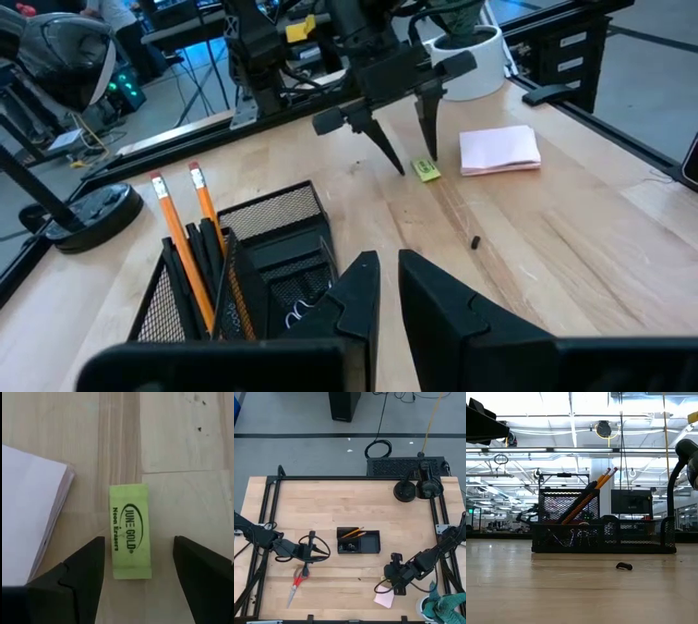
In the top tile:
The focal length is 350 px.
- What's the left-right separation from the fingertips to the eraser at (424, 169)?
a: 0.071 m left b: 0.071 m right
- b: 0.071 m right
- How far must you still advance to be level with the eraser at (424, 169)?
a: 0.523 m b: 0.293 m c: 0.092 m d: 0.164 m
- b: 0.293 m
